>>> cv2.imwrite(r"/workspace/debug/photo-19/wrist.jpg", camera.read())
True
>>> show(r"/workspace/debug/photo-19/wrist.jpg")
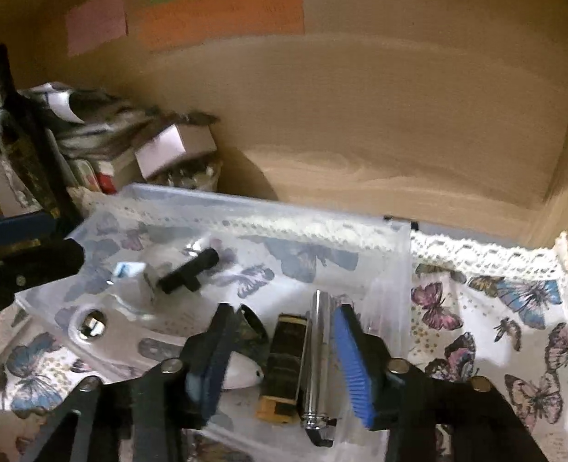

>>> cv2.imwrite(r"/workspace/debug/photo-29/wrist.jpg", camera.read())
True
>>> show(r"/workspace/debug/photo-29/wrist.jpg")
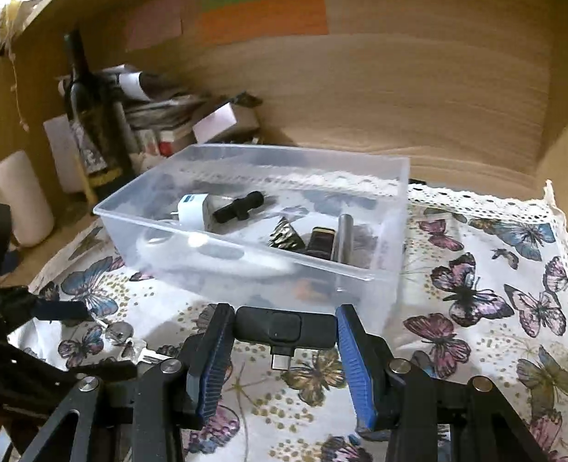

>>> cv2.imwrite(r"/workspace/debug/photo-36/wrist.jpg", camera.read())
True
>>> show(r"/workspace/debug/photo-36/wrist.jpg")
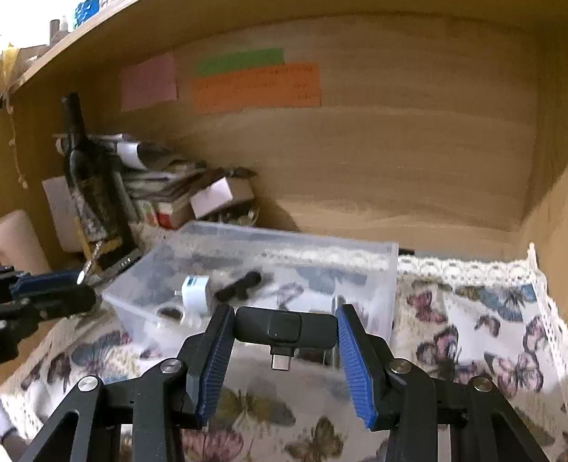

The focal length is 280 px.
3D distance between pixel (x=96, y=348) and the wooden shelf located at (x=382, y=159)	43.7 centimetres
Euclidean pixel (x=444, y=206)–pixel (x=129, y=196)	46.6 centimetres
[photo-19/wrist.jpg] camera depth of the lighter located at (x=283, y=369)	16.8 centimetres
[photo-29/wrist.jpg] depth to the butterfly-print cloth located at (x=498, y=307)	18.0 centimetres
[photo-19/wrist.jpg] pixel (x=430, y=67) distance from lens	22.4 centimetres
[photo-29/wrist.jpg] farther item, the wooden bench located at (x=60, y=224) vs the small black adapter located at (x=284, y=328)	the wooden bench
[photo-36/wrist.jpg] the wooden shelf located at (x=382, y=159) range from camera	37.0 centimetres
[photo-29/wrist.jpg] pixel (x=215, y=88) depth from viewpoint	41.7 centimetres
